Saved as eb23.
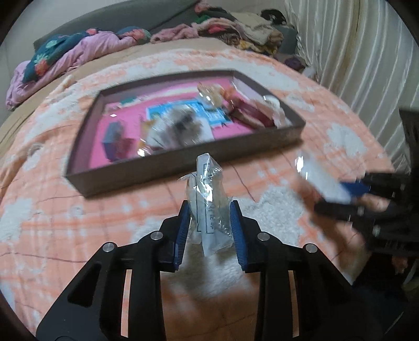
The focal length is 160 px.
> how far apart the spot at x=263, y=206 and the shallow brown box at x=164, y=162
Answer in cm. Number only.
10.9
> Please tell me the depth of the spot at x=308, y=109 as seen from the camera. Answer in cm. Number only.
29.6
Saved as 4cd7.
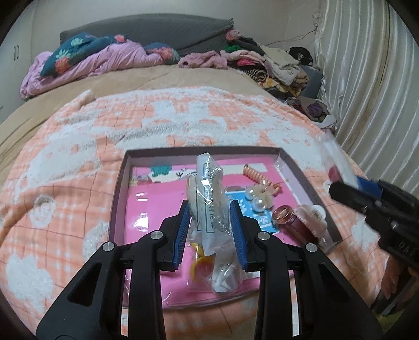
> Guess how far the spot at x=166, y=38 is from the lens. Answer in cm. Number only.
130.4
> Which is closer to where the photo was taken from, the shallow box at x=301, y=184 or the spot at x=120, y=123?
shallow box at x=301, y=184
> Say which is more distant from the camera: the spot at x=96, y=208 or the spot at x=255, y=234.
spot at x=96, y=208
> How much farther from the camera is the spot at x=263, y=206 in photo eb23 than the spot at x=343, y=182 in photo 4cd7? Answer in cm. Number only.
5.5
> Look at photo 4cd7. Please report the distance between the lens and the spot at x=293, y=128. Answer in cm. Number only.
49.8
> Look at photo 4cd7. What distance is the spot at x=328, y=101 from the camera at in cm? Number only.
133.5
